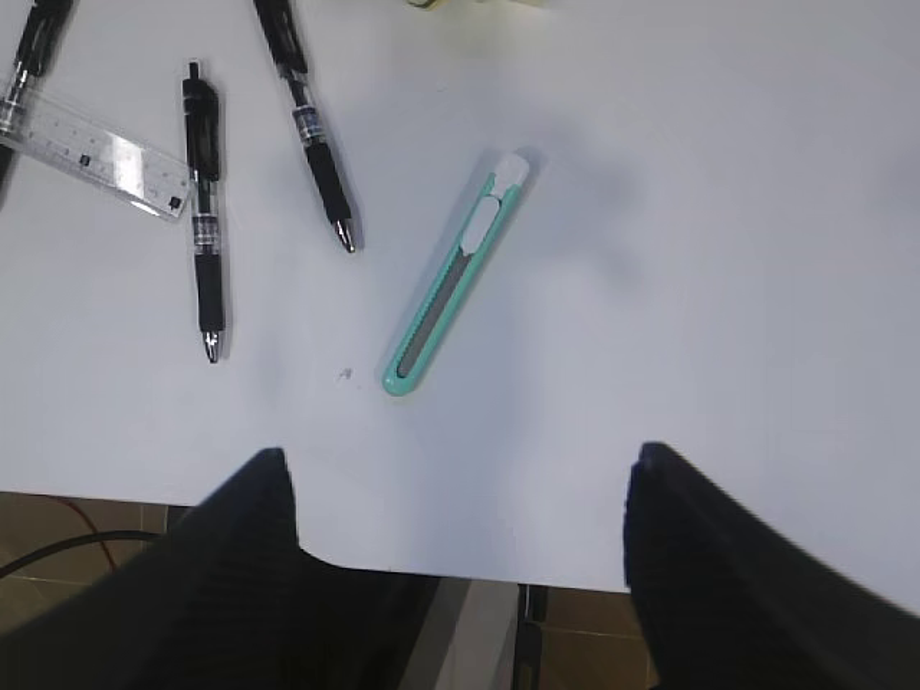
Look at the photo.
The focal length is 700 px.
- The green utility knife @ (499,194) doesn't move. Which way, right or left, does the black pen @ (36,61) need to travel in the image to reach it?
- Right.
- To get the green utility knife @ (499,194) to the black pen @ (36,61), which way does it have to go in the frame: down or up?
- Up.
